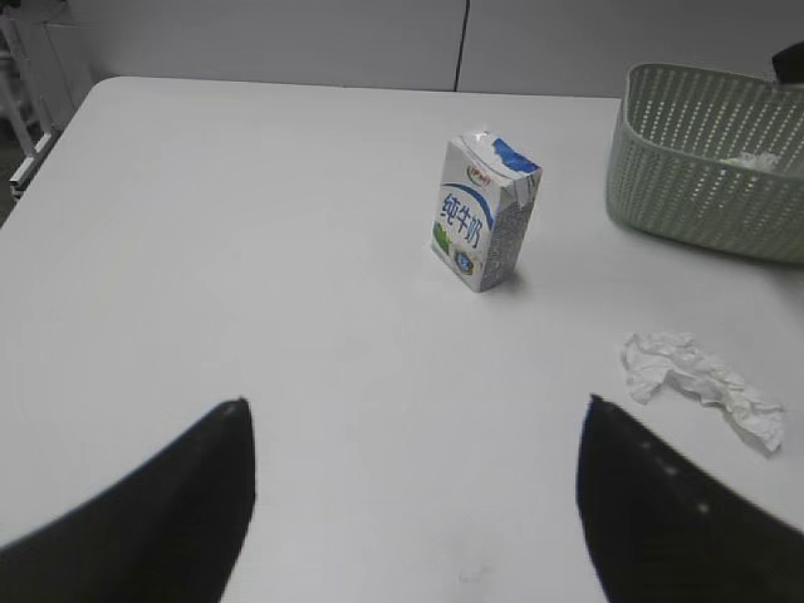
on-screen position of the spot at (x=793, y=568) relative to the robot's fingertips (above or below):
below
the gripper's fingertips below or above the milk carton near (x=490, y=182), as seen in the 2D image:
below
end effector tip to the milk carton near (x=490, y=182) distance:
0.313 metres
